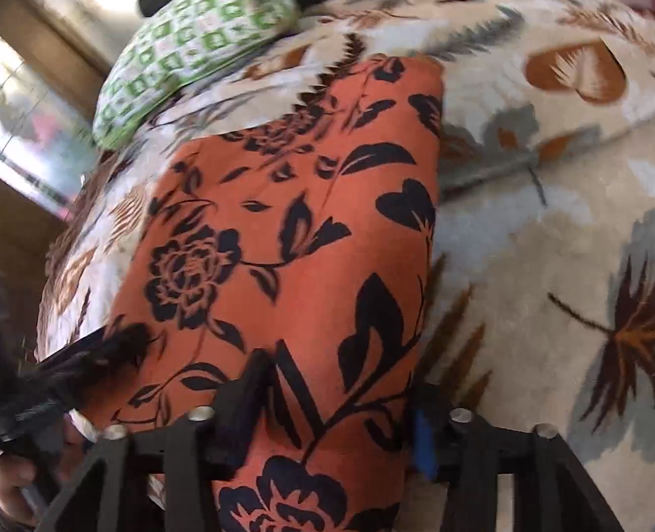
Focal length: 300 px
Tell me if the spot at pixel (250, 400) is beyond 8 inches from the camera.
no
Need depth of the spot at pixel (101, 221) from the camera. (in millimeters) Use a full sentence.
Measured from the camera, the spot at pixel (101, 221) is 429 millimeters away.
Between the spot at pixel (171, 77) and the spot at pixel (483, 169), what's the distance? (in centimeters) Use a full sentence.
The real-world distance between the spot at pixel (171, 77) and the spot at pixel (483, 169) is approximately 55.8 centimeters.
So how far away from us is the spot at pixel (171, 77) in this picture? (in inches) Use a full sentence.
The z-distance from the camera to the spot at pixel (171, 77) is 17.0 inches.
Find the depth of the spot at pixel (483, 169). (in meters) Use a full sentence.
The spot at pixel (483, 169) sits 0.171 meters from the camera.
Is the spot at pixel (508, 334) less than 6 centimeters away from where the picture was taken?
no
